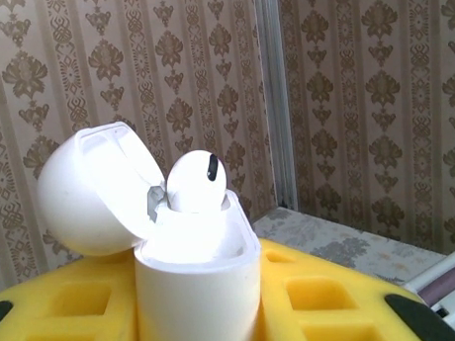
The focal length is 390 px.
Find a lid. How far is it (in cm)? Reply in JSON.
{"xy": [98, 178], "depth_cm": 5.9}
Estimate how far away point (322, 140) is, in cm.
90.1
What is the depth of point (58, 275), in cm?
7.3
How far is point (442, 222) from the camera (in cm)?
73.8
